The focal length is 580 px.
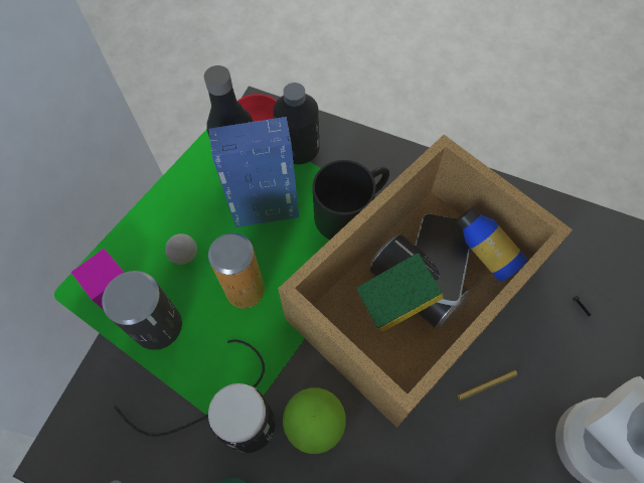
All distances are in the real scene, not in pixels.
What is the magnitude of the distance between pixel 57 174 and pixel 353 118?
1.19m

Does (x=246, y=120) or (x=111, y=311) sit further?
(x=246, y=120)

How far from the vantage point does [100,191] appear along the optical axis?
1227mm

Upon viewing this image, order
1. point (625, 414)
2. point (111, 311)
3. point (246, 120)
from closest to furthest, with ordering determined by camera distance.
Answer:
point (625, 414), point (111, 311), point (246, 120)

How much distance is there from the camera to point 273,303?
0.79m

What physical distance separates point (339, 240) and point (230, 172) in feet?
0.52

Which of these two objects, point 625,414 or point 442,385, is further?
point 442,385

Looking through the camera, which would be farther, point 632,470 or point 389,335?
point 389,335

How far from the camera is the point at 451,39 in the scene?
7.235ft

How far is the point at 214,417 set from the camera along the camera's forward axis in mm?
621

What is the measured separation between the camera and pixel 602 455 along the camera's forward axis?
0.64 meters

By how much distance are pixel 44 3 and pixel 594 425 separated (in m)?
0.96

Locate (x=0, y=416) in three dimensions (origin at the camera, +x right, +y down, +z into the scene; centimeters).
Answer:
(-65.7, 35.7, 118.1)

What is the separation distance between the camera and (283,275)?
2.644 ft

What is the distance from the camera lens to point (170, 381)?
0.75 m

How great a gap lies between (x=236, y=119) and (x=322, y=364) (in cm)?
33.2

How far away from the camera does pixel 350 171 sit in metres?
0.80

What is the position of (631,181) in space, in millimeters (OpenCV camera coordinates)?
(1034, -200, 1933)

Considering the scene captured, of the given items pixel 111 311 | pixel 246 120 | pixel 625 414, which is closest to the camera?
pixel 625 414

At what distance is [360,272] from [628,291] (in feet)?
1.20

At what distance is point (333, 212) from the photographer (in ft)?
2.46

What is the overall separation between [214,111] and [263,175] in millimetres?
97

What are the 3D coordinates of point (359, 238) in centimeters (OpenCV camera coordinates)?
(4.8, -0.3, 73.7)
